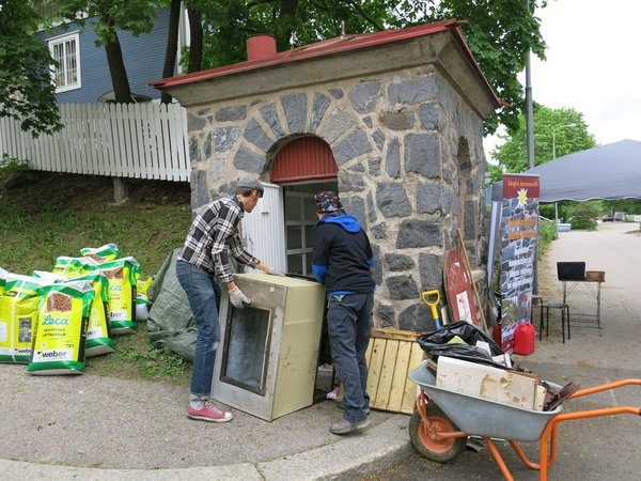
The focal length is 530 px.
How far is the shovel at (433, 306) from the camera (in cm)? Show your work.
Edges: (435, 289), (436, 329)
Real span ≈ 37.5 cm
Span in the image = √((436 - 435)² + (329 - 289)²) = 40 px
Distance from the camera = focal length × real span / span in the image = 530 × 37.5 / 40 = 496.9 cm
